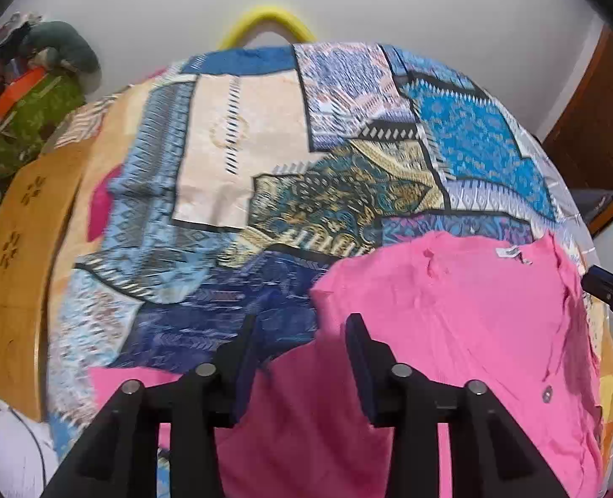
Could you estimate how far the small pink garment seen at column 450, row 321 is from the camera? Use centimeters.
14.4 cm.

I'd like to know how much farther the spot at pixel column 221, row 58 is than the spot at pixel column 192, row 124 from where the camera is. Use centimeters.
7.9 cm.

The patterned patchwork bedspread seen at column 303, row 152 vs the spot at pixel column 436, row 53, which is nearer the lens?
The patterned patchwork bedspread seen at column 303, row 152.

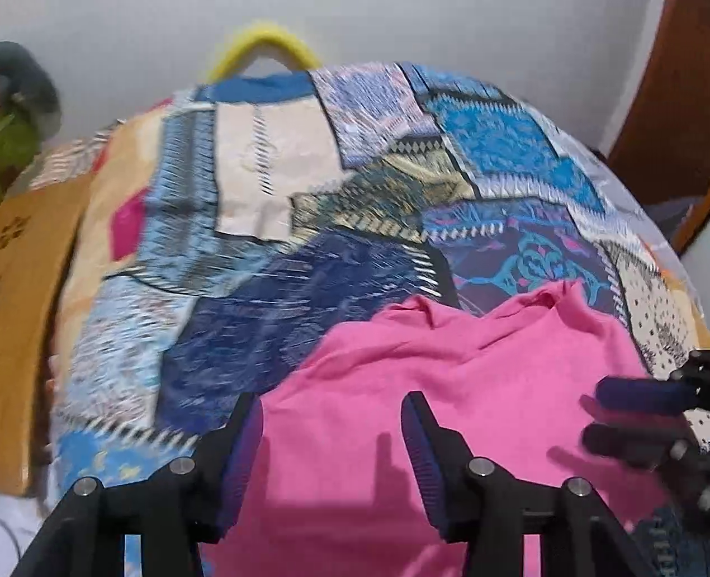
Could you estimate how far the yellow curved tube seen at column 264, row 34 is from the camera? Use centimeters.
97.5 cm.

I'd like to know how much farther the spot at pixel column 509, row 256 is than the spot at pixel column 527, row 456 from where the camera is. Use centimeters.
12.4 cm.

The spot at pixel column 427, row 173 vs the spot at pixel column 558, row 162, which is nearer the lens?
The spot at pixel column 427, row 173.

